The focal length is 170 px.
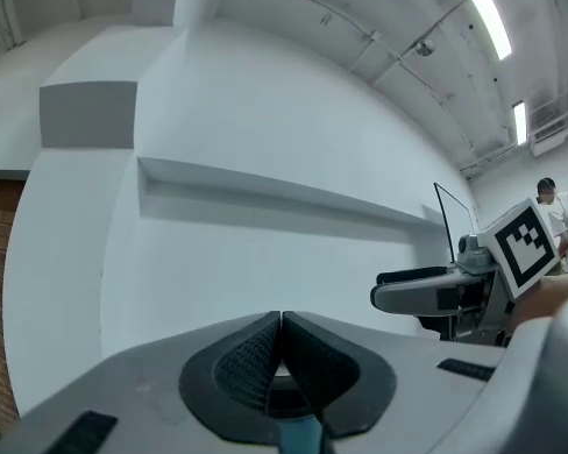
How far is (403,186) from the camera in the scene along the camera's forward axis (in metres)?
1.025

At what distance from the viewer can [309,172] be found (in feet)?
2.227

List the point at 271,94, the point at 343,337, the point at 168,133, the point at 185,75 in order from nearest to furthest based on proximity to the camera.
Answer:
the point at 343,337
the point at 168,133
the point at 185,75
the point at 271,94

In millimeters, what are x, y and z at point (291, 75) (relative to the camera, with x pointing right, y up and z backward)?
(55, 940, -887)

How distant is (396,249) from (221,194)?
1108 millimetres

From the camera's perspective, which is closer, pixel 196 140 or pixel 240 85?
pixel 196 140

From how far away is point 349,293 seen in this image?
0.806 m

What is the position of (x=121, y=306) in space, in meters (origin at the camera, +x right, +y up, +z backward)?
(-0.472, -0.237, -0.374)

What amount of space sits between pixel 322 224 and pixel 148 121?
32.43 inches

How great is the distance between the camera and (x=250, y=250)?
66.2 cm

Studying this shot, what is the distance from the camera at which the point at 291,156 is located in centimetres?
66.4

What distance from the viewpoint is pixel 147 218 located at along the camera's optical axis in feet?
1.729

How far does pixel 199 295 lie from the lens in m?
0.542

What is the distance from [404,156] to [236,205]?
1.351 m

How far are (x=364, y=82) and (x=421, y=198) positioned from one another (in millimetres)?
1396

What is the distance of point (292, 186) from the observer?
2.171 ft

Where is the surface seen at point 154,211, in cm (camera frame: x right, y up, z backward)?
(-46.7, 5.6, -54.4)

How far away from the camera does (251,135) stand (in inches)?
24.14

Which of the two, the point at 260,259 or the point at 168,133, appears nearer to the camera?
the point at 168,133

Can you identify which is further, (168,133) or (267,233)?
(267,233)

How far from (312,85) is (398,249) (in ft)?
3.999

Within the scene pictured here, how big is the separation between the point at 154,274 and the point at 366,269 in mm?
964

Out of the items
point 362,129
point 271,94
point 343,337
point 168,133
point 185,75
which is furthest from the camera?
point 362,129
